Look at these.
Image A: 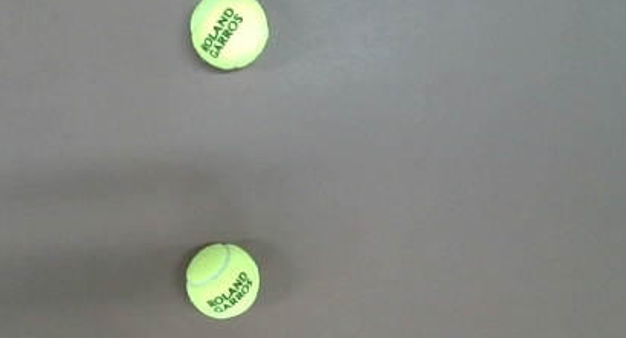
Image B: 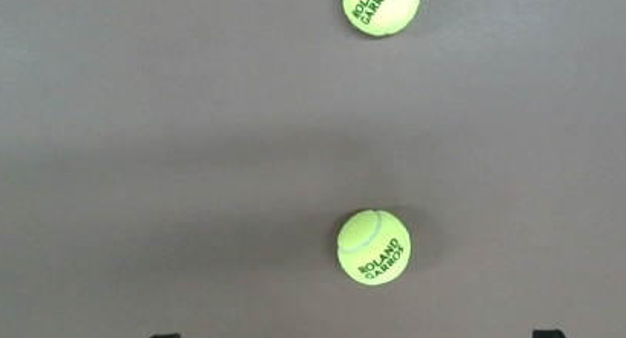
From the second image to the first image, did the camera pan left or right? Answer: Right
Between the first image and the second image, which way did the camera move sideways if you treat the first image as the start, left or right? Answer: Left
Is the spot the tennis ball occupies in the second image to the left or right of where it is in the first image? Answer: Right
